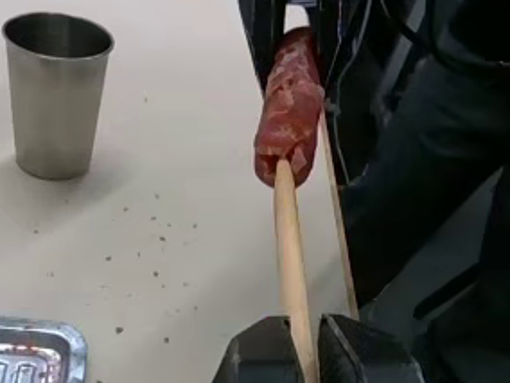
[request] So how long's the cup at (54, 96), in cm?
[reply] 10.3 cm
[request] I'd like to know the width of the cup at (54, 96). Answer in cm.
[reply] 5.2 cm
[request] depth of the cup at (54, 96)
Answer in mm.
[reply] 413 mm
